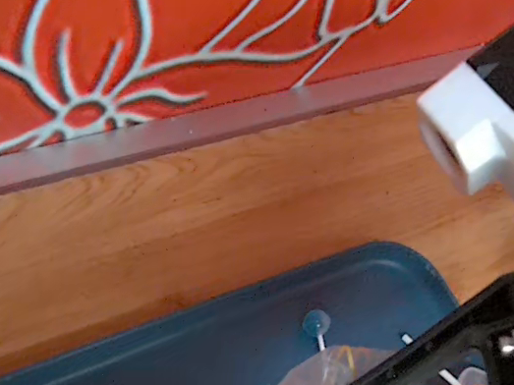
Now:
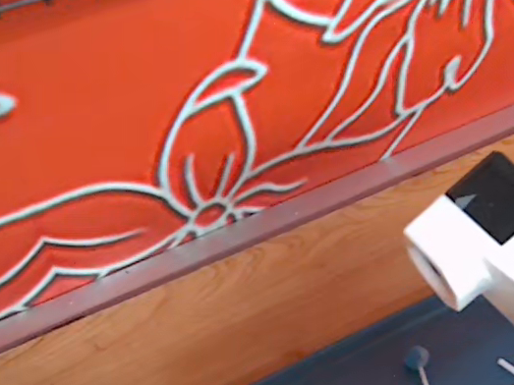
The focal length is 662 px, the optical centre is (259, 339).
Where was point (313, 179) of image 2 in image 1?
[214, 94]
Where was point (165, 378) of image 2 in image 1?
[6, 312]
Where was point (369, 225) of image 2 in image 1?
[273, 160]
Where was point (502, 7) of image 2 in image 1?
out of view
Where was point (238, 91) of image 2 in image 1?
out of view
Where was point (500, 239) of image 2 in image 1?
moved
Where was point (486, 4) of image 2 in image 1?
out of view
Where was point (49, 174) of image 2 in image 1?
out of view
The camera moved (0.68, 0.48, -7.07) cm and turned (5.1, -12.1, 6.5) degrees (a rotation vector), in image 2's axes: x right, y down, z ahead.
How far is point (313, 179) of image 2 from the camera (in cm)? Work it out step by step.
In image 1: (214, 94)
Lens distortion: small, but non-square pixels can throw off triangulation
Depth by eye ≈ 51.5 cm
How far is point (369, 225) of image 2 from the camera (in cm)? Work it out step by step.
In image 1: (273, 160)
Lens distortion: small, but non-square pixels can throw off triangulation
Depth by eye ≈ 48.3 cm
